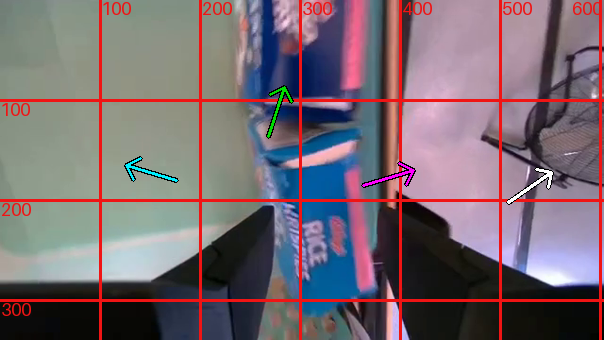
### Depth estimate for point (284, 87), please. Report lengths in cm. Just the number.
10.1

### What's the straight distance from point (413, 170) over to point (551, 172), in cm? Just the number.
47.8

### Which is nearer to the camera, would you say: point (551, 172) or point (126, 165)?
point (126, 165)

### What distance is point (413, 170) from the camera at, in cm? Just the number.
128.2

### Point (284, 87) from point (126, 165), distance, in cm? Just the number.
16.4

